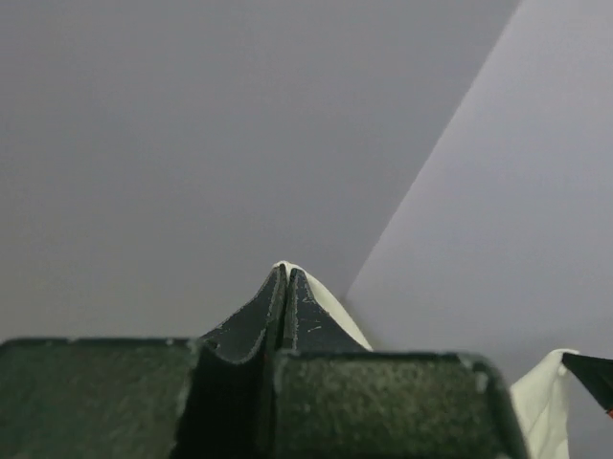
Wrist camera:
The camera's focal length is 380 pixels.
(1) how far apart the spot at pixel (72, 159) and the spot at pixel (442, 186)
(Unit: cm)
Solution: 73.6 cm
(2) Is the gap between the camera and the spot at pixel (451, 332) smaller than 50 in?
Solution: Yes
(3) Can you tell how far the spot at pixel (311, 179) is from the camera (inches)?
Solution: 26.0 in
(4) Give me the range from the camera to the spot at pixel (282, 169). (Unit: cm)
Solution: 59.9 cm
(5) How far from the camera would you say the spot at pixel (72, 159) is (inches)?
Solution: 15.2 in
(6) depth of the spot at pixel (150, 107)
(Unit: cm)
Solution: 40.4 cm
